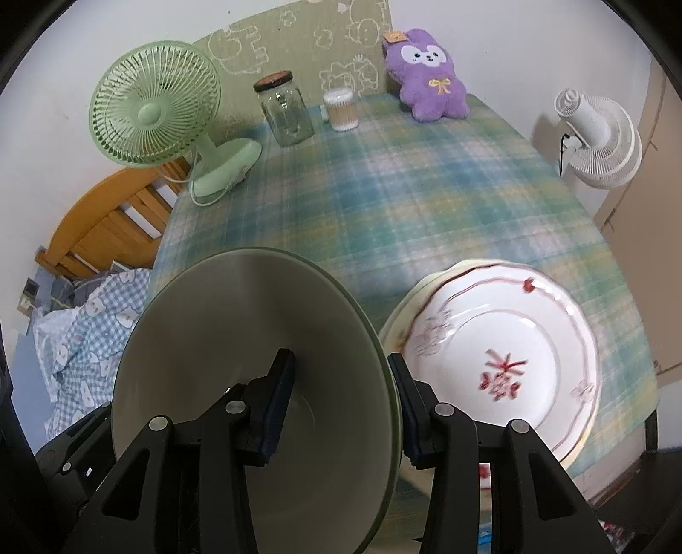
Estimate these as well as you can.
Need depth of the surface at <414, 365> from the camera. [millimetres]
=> about 177 mm
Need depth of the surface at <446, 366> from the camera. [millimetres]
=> about 190 mm
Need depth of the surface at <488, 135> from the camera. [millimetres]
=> about 348 mm
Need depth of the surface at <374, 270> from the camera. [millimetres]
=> about 277 mm
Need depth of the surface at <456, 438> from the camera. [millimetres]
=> about 61 mm
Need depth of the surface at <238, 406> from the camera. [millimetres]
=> about 75 mm
